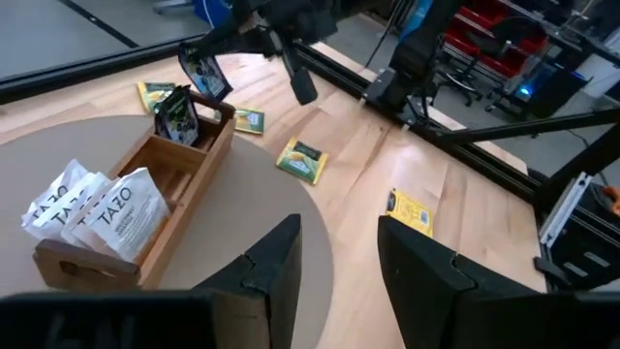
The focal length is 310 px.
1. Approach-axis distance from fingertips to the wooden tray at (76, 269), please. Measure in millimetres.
Approx. 97 mm.
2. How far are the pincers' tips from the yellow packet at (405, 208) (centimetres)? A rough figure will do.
Approx. 40 cm.
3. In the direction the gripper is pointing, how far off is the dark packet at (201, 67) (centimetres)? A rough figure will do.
Approx. 24 cm.
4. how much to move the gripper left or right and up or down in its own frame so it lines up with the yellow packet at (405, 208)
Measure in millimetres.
Right by 132 mm; down by 156 mm.
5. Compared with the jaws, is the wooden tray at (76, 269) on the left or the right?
Left.
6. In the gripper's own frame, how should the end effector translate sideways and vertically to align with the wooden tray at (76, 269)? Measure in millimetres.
Left by 187 mm; down by 89 mm.
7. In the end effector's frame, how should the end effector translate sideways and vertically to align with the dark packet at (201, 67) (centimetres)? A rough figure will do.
Left by 12 cm; up by 5 cm.
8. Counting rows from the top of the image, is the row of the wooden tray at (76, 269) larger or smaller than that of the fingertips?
Larger.
